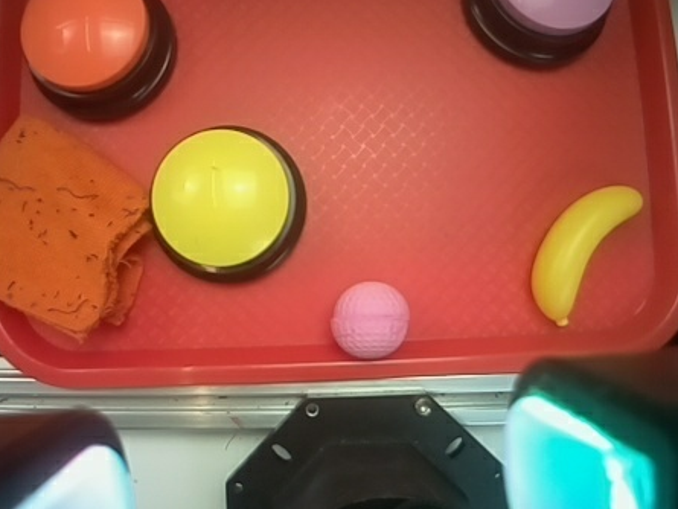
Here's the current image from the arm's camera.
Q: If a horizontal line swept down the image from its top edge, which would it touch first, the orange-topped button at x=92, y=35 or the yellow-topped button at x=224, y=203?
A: the orange-topped button
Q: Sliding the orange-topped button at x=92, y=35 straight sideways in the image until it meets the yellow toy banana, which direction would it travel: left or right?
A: right
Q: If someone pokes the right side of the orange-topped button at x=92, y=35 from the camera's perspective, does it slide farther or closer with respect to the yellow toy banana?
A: farther
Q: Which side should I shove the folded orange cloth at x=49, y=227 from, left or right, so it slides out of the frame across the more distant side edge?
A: left
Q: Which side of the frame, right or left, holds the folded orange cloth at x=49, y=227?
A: left
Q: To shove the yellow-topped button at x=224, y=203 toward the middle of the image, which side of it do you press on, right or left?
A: left
